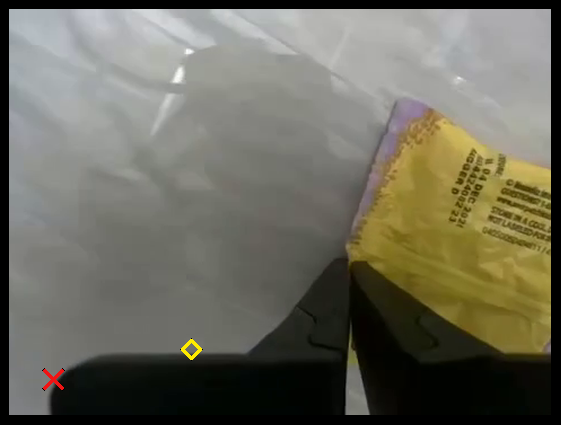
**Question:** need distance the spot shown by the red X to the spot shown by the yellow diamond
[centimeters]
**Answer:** 4.0cm

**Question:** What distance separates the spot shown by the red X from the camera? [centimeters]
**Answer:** 11.0cm

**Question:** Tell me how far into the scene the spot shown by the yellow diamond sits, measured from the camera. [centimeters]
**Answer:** 10.8cm

